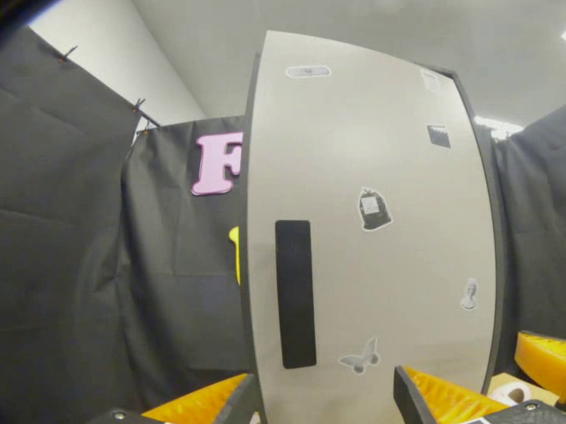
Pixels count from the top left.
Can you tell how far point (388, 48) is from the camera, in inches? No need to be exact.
73 in
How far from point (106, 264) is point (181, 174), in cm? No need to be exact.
55 cm
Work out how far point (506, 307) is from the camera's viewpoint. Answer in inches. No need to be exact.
26 in
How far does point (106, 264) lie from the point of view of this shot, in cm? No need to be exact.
90 cm
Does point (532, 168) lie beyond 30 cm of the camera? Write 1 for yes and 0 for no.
1
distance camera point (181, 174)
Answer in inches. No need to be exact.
45 in
